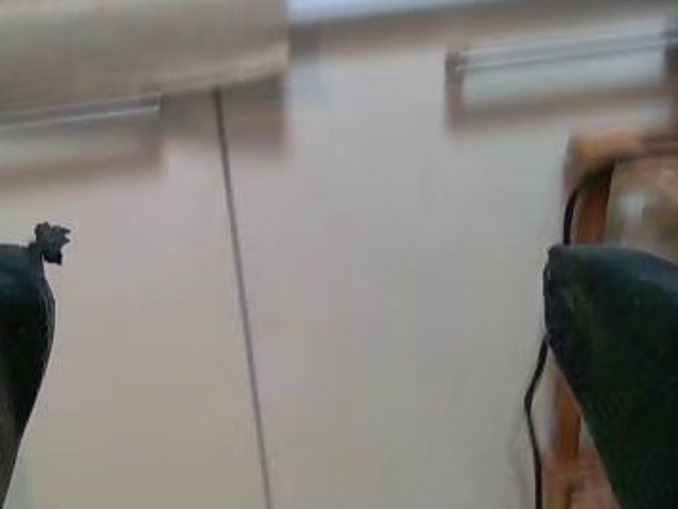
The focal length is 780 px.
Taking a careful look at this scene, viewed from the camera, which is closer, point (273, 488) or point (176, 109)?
point (176, 109)

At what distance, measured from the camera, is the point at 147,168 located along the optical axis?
62.9cm

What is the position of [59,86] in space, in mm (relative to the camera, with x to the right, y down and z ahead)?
(-211, -126, 562)

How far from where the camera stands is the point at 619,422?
0.092 meters

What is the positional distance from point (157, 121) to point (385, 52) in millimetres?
189

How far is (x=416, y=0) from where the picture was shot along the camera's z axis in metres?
0.583

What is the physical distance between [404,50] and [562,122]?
0.486 ft

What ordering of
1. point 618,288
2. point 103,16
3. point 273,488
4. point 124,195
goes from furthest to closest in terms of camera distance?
point 273,488, point 124,195, point 103,16, point 618,288

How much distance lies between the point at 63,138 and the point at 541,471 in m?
0.582

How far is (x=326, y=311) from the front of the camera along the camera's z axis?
726mm

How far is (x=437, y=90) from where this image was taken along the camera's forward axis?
2.067 ft

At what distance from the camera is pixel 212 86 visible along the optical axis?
0.602 m

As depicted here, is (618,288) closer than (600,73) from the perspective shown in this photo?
Yes

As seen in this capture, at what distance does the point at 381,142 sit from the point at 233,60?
146 mm

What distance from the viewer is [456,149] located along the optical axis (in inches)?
25.90

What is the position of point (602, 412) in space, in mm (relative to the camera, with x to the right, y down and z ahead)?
(30, 18, 95)

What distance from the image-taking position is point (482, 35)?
2.005ft

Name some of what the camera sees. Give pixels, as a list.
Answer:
- beige cabinet (364, 305)
